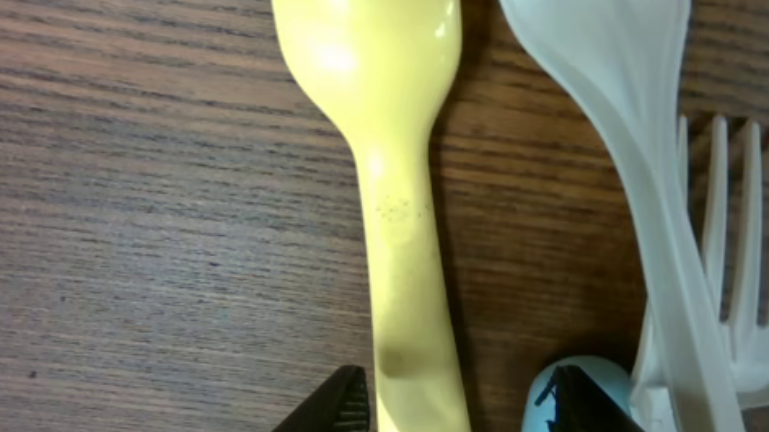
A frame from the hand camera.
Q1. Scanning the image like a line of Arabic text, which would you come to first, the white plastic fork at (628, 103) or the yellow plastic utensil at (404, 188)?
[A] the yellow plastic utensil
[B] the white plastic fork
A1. B

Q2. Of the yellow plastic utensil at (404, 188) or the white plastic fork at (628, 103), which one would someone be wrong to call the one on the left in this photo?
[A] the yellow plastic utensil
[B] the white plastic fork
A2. B

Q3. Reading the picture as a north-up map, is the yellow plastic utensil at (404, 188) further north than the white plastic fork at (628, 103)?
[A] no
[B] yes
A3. A

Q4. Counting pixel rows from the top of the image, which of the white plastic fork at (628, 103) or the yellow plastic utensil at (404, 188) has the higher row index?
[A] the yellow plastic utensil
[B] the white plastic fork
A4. A

